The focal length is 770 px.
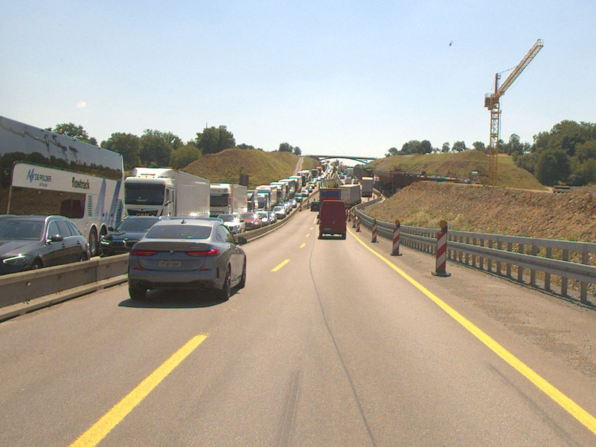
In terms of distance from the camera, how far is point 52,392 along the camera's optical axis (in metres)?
6.70

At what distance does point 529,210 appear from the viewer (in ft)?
163

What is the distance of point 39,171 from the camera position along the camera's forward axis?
916 inches

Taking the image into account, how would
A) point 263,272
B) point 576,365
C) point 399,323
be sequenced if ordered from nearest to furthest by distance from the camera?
point 576,365 < point 399,323 < point 263,272

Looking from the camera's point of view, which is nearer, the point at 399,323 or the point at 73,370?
the point at 73,370

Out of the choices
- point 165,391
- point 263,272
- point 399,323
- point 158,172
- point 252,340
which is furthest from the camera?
point 158,172

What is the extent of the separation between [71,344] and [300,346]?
8.90 feet

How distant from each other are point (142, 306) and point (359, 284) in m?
6.43

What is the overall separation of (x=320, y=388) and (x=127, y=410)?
1799 mm

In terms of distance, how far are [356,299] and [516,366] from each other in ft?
23.0

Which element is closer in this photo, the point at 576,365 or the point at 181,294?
the point at 576,365

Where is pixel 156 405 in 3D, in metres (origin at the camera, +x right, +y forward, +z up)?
(-1.16, 6.52, -1.43)

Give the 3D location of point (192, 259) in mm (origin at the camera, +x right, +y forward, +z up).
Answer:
(-1709, 12729, -556)

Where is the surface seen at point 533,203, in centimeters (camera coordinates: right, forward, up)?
(1586, 5117, 128)

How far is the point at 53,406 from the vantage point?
20.6ft

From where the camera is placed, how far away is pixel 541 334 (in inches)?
414

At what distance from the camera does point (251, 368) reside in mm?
8077

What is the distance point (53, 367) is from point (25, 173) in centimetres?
1531

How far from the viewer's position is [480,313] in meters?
12.9

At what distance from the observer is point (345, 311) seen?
12.9m

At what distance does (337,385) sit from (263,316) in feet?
16.6

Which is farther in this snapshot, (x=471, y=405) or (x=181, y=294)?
(x=181, y=294)

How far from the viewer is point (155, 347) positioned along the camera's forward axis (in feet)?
30.4
